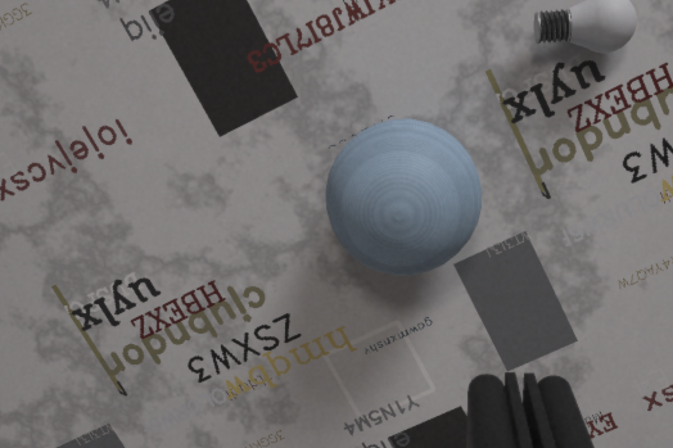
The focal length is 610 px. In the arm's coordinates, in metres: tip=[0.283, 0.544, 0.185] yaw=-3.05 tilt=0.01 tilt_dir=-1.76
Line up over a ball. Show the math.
Ball: pixel (403, 197)
Going straight down, the gripper lands at: (475, 230)
Offset right in the picture ≈ -0.027 m
Offset up in the picture ≈ 0.027 m
Picture right, in the arm's axes = (cos(yaw), sin(yaw)) = (cos(-3.05), sin(-3.05)) = (-0.996, -0.091)
Picture up, in the arm's axes = (-sin(yaw), cos(yaw)) = (0.091, -0.996)
Move = offset right × picture right + offset up × picture up = -0.027 × (-0.996, -0.091) + 0.027 × (0.091, -0.996) = (0.029, -0.024) m
New position = tip + move = (0.283, 0.544) + (0.029, -0.024) = (0.312, 0.520) m
Length of the move = √(0.029² + (-0.024)²) = 0.038 m
Lined up to begin with (within 0.02 m)? 0.038 ≥ 0.02, so no
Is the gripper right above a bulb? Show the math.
Bulb: pixel (590, 23)
Going straight down, the gripper lands at: (475, 230)
Offset right in the picture ≈ 0.038 m
Offset up in the picture ≈ 0.083 m
Picture right, in the arm's axes = (cos(yaw), sin(yaw)) = (cos(-3.05), sin(-3.05)) = (-0.996, -0.091)
Picture up, in the arm's axes = (-sin(yaw), cos(yaw)) = (0.091, -0.996)
Move = offset right × picture right + offset up × picture up = 0.038 × (-0.996, -0.091) + 0.083 × (0.091, -0.996) = (-0.030, -0.086) m
New position = tip + move = (0.283, 0.544) + (-0.030, -0.086) = (0.253, 0.458) m
Length of the move = √((-0.030)² + (-0.086)²) = 0.091 m
Lined up (within 0.02 m)? 0.091 ≥ 0.02, so no
